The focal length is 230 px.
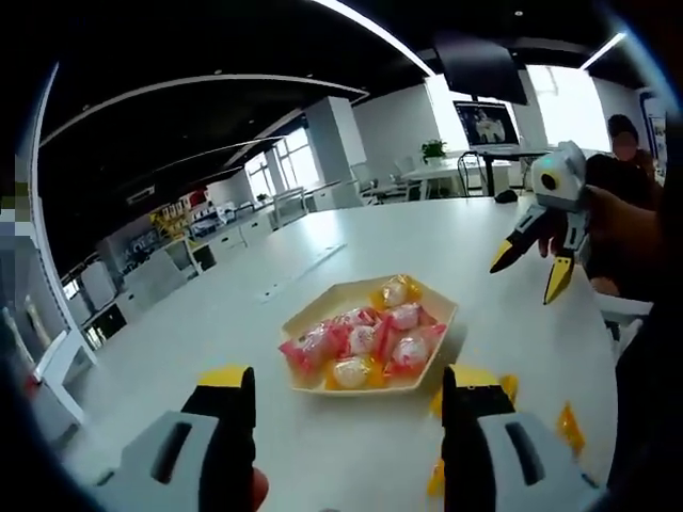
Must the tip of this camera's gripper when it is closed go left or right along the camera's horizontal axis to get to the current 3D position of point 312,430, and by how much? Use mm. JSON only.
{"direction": "left", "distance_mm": 31}

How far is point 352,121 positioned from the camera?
13.016 ft

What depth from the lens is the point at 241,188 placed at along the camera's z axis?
19.207 feet

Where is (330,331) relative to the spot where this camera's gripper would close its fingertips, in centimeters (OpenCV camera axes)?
(-1.8, 3.0, 12.1)

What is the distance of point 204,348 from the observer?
0.324 metres

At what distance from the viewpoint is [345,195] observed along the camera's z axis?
347.9 centimetres

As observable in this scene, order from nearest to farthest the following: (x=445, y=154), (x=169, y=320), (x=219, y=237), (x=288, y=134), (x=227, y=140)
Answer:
1. (x=169, y=320)
2. (x=219, y=237)
3. (x=445, y=154)
4. (x=227, y=140)
5. (x=288, y=134)

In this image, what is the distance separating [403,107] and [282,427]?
4965mm

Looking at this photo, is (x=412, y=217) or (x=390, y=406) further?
(x=412, y=217)

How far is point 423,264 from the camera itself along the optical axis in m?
0.401

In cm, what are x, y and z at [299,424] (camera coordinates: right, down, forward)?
(-4.8, 15.9, 17.3)

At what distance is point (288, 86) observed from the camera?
2.886 meters

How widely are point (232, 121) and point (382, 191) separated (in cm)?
313.5

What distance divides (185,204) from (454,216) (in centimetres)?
667.2

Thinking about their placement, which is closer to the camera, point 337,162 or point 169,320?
point 169,320

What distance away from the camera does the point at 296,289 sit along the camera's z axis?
1.471 ft

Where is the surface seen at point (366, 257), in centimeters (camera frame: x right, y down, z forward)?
(4.0, -0.6, 50.0)

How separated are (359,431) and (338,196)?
343.4 cm

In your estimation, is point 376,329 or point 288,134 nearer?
point 376,329

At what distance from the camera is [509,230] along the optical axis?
41.4cm

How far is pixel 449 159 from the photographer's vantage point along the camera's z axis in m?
2.736

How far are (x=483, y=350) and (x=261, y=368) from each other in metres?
0.270

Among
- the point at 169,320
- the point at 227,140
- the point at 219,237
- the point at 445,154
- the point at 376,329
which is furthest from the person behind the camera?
the point at 227,140

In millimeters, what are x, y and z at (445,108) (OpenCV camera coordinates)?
(1878, -2943, 3329)

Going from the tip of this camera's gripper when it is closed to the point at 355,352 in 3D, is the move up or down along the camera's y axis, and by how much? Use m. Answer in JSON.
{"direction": "down", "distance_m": 0.044}

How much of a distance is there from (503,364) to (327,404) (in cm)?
18.1

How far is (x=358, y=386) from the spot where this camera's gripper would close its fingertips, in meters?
0.088
